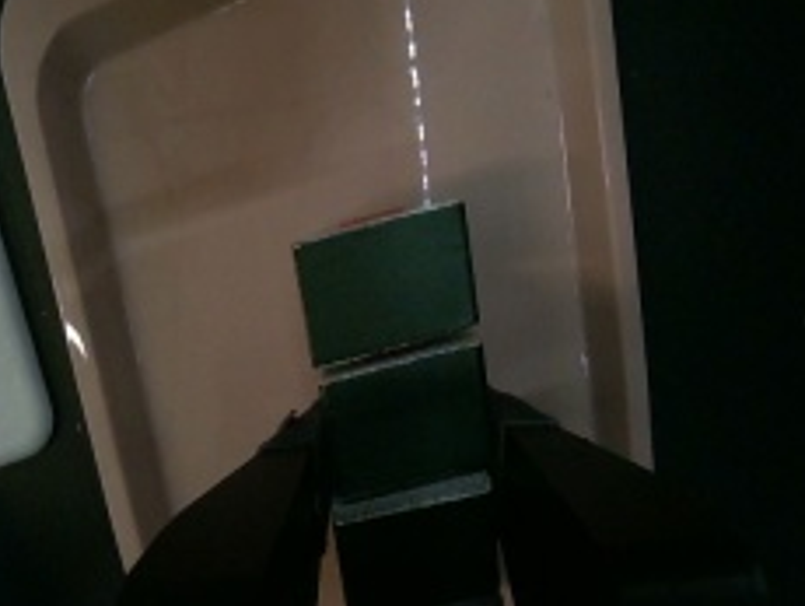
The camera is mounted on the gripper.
<question>With the gripper at the image centre, which of its sides is less likely to bump the flat pink tray at 173,120, right or left?</question>
<answer>right</answer>
<question>Where should a robot be, left or right of the flat pink tray at 173,120, to push it away from the side edge of the picture it's nearest?</question>
<answer>left</answer>
